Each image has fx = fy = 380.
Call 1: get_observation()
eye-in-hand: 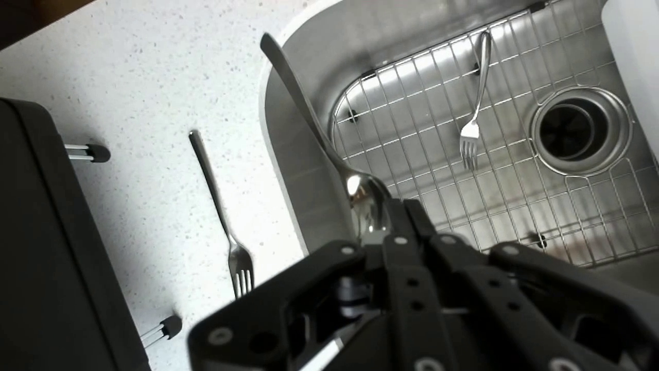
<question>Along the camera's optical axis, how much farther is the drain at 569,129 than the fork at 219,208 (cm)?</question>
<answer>The front-to-back separation from the fork at 219,208 back to the drain at 569,129 is 14.7 centimeters.</answer>
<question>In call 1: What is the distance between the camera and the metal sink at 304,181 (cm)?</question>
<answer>From the lens, the metal sink at 304,181 is about 42.7 centimeters away.</answer>
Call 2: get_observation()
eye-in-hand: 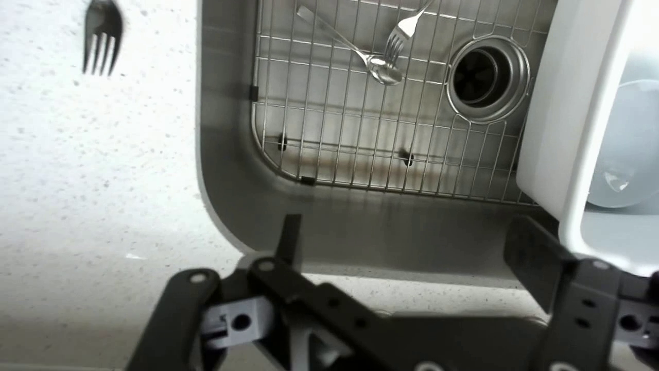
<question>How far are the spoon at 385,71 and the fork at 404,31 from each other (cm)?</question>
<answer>The straight-line distance between the spoon at 385,71 and the fork at 404,31 is 5.7 centimeters.</answer>
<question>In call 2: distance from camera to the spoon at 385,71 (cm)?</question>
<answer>In camera coordinates, the spoon at 385,71 has a depth of 52.1 centimeters.</answer>
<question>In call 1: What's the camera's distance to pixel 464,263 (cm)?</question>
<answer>Relative to the camera, pixel 464,263 sits at a depth of 11.5 centimeters.</answer>
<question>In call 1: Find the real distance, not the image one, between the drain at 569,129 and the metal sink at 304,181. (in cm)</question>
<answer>The distance separating the drain at 569,129 and the metal sink at 304,181 is roughly 37.9 centimeters.</answer>
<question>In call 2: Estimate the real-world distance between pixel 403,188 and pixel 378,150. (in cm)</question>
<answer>From pixel 403,188 to pixel 378,150 it is 7.1 centimeters.</answer>
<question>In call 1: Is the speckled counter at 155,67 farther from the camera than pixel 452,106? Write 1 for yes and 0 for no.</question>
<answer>0</answer>
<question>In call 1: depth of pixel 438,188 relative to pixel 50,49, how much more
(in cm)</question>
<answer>The camera's distance to pixel 438,188 is greater than its distance to pixel 50,49 by 14.7 centimeters.</answer>
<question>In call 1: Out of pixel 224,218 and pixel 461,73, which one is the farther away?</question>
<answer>Ranking pixel 224,218 and pixel 461,73 by depth, the farther comes out as pixel 461,73.</answer>
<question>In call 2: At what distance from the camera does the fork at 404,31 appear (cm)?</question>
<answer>In camera coordinates, the fork at 404,31 has a depth of 48.5 centimeters.</answer>
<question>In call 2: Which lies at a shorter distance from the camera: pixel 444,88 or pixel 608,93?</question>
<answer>Looking at pixel 444,88 and pixel 608,93, what sits nearer the lens is pixel 608,93.</answer>
